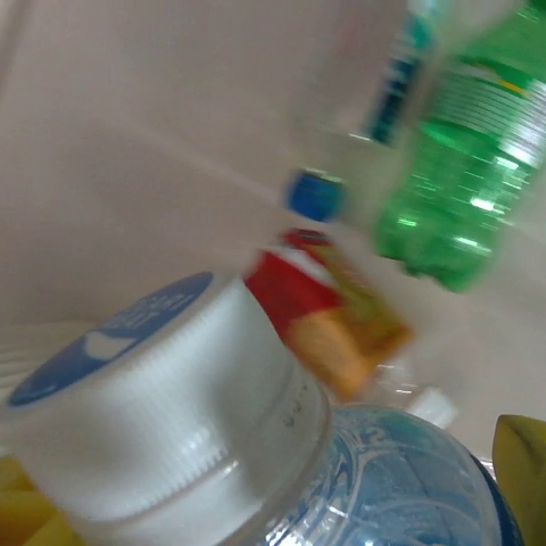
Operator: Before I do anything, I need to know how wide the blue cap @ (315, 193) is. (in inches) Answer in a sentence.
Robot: The blue cap @ (315, 193) has a width of 1.2 inches.
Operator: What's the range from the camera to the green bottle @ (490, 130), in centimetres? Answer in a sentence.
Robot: Along the camera's viewing axis, the green bottle @ (490, 130) is 19.1 centimetres out.
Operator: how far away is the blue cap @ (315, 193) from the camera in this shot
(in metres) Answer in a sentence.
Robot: Seen from the camera, the blue cap @ (315, 193) lies at a depth of 0.250 metres.
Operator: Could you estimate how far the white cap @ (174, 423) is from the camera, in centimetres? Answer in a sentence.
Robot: Seen from the camera, the white cap @ (174, 423) lies at a depth of 5.7 centimetres.
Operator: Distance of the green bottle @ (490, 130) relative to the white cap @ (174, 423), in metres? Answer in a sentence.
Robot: The straight-line distance between the white cap @ (174, 423) and the green bottle @ (490, 130) is 0.179 metres.
